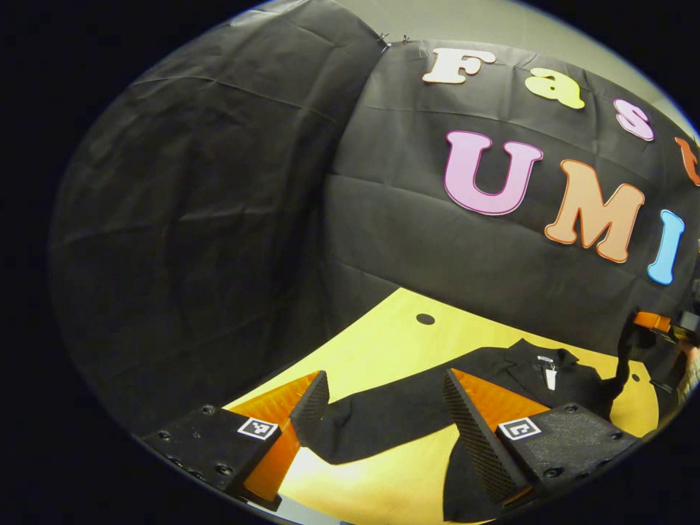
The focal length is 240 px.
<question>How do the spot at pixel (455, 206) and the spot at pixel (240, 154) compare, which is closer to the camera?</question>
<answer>the spot at pixel (240, 154)</answer>
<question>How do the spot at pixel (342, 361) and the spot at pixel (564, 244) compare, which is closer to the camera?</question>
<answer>the spot at pixel (342, 361)</answer>
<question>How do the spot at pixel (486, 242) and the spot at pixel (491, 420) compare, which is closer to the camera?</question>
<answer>the spot at pixel (491, 420)</answer>
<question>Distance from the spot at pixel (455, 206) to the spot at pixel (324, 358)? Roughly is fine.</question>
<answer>about 61 centimetres</answer>
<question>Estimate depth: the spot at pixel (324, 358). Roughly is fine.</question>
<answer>about 38 centimetres</answer>
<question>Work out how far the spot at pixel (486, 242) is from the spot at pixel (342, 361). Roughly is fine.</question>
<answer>about 56 centimetres</answer>
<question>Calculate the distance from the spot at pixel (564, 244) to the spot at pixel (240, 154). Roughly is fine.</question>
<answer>about 97 centimetres</answer>
